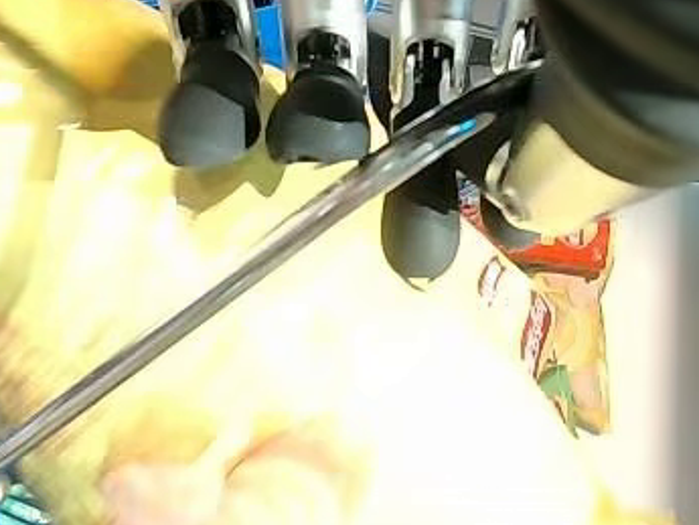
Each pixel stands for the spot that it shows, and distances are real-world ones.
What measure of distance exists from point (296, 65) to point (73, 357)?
0.308 ft

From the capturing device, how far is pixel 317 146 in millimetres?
121

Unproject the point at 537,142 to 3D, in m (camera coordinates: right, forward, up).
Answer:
(0.026, 0.087, 0.017)

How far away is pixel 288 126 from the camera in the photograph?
122mm

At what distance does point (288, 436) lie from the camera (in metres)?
0.18

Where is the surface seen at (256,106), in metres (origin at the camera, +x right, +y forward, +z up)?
(-0.018, 0.120, 0.030)

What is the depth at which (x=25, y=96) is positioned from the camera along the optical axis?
0.15m

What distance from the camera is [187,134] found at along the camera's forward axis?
4.42 inches

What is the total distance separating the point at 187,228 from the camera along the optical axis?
160 mm

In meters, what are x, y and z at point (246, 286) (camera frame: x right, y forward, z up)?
(-0.022, 0.131, -0.005)

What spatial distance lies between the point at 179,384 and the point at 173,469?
2.3 centimetres

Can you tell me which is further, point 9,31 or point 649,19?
point 9,31

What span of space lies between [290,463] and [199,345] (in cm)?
4.2

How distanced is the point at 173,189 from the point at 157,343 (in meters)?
0.04

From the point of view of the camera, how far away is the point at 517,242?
0.12 m

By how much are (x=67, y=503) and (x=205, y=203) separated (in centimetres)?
9.3

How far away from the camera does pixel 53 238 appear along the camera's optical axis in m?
0.16

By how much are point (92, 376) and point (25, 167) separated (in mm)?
54

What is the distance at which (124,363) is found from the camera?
146 mm
